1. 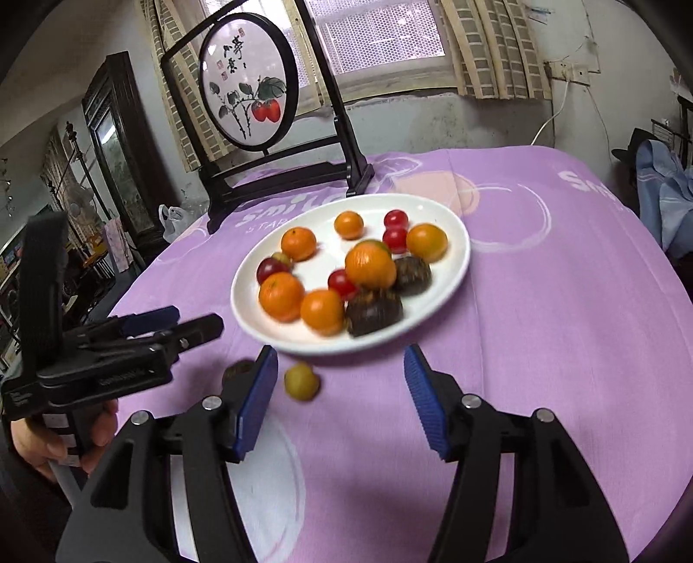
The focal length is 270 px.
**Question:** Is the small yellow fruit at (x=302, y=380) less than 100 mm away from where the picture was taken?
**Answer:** no

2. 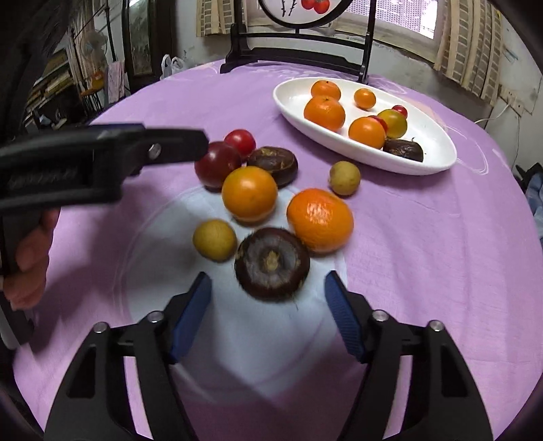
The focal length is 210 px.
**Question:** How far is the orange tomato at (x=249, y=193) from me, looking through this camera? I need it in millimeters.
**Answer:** approximately 129 mm

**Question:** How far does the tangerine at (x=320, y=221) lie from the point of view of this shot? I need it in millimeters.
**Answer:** approximately 115 mm

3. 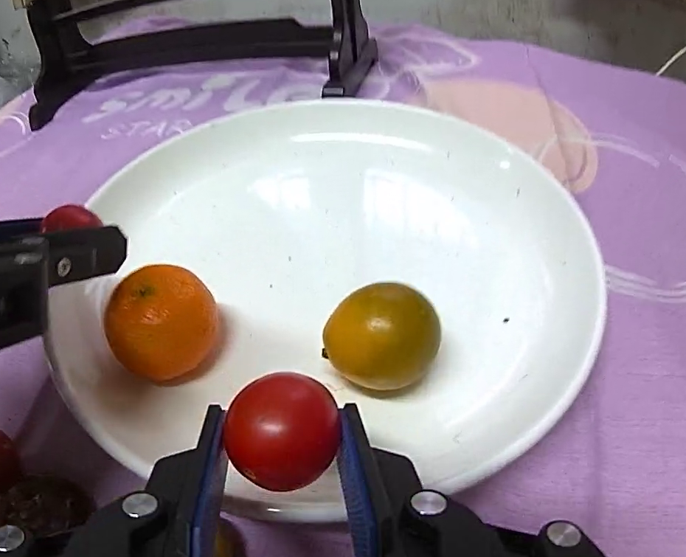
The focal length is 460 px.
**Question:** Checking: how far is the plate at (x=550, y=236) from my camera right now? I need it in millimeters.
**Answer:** approximately 207 mm

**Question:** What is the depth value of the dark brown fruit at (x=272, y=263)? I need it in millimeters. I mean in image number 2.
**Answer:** approximately 112 mm

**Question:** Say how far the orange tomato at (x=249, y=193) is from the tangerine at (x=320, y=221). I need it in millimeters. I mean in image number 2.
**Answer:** approximately 46 mm

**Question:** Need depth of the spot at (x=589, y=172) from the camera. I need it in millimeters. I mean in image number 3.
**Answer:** approximately 258 mm

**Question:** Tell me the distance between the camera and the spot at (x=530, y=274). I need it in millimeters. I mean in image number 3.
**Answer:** approximately 204 mm

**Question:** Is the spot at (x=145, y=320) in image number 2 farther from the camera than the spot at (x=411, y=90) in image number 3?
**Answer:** no

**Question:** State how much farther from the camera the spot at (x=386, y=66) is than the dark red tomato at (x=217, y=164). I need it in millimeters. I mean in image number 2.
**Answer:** approximately 531 mm

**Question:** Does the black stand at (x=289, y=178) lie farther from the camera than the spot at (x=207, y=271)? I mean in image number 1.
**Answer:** yes

